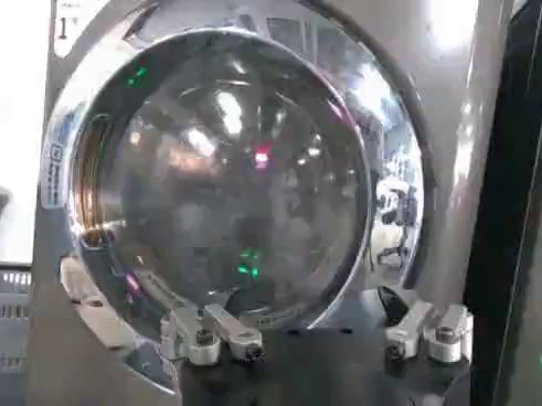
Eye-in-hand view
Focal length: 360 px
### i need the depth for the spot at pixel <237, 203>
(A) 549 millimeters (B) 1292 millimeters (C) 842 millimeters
A

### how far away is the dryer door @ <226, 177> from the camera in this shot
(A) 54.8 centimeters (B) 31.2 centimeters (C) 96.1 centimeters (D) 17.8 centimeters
A

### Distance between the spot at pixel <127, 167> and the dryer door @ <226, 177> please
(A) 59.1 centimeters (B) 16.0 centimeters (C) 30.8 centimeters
B

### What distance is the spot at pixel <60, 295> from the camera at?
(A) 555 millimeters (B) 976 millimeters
A

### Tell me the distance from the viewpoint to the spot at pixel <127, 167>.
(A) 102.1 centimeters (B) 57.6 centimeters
B

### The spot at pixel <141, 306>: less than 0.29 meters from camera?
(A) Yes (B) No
B

